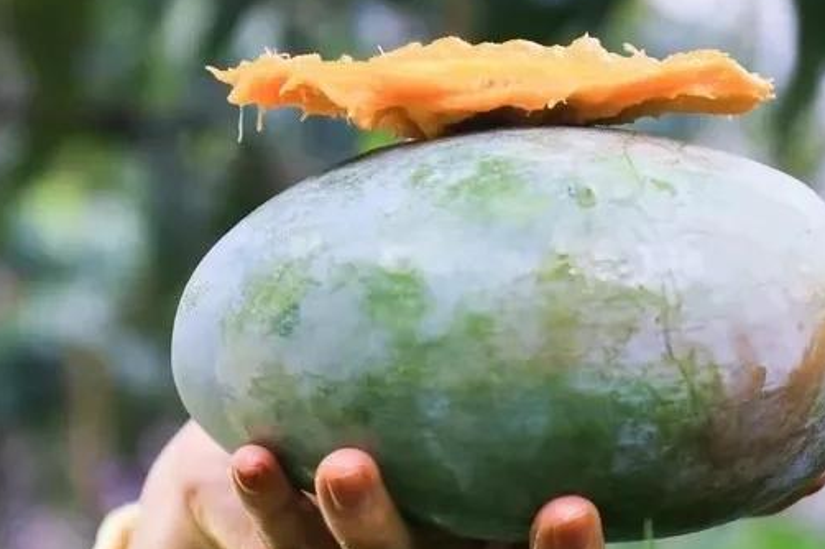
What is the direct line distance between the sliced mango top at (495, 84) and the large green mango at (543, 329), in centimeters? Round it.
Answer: 7 cm.
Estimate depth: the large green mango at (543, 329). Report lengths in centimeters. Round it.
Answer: 62 cm.
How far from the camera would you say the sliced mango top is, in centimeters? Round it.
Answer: 66 cm.
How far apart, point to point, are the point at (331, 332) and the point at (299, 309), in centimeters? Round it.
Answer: 1 cm.
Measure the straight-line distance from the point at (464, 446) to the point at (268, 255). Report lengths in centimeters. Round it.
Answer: 7 cm.
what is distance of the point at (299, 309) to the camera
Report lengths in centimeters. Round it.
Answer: 64 cm.
